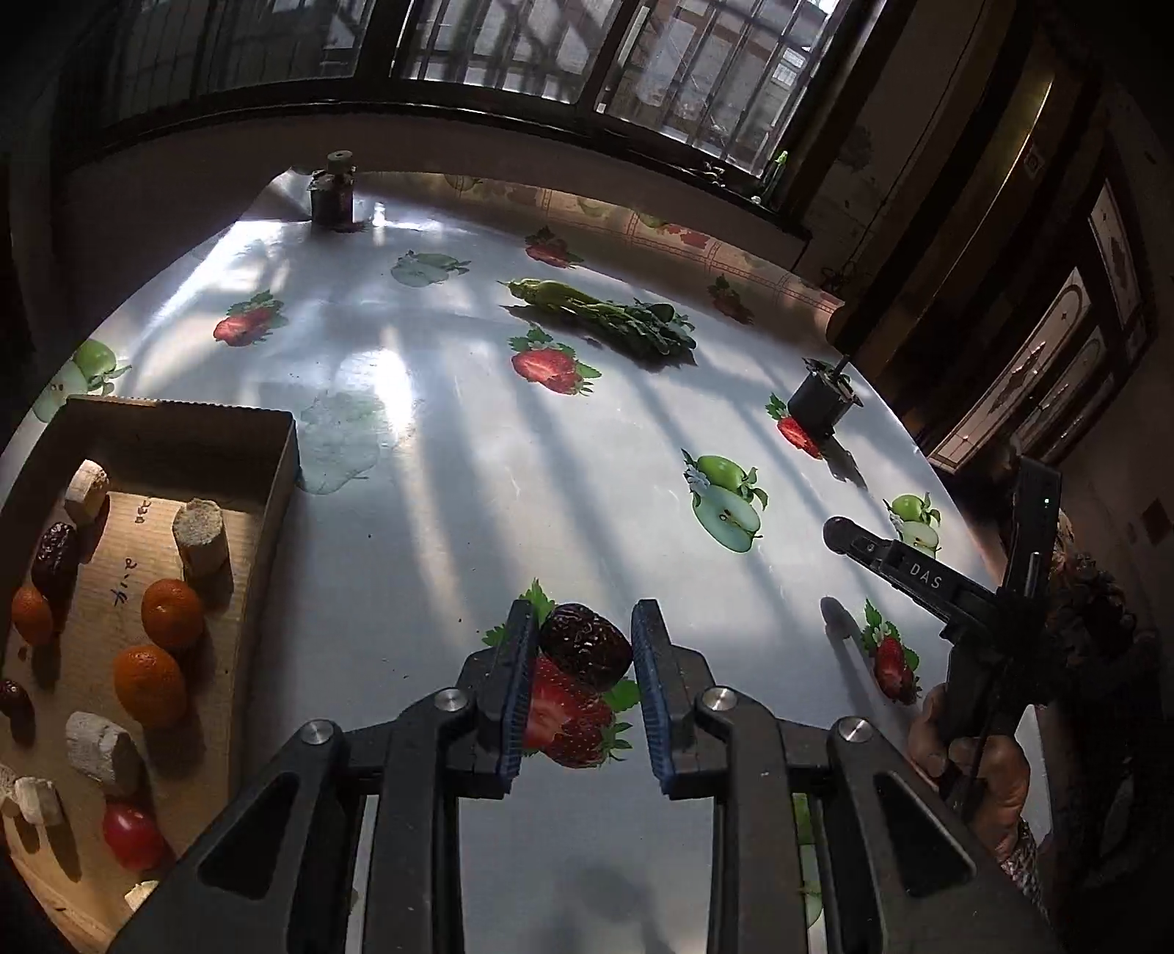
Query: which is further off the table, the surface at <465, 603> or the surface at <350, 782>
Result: the surface at <350, 782>
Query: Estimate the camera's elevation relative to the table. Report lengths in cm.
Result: 20.3 cm
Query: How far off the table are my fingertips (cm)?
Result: 8.7 cm
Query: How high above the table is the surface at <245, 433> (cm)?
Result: 2.4 cm
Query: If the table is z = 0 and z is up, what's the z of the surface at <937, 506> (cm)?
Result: 3.0 cm
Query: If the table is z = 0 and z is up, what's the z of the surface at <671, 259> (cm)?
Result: 3.0 cm
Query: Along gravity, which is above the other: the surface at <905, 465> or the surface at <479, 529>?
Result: the surface at <905, 465>
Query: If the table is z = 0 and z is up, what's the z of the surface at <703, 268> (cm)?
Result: 3.4 cm
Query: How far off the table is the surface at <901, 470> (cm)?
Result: 1.7 cm
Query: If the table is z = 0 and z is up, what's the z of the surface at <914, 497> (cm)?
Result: 1.6 cm
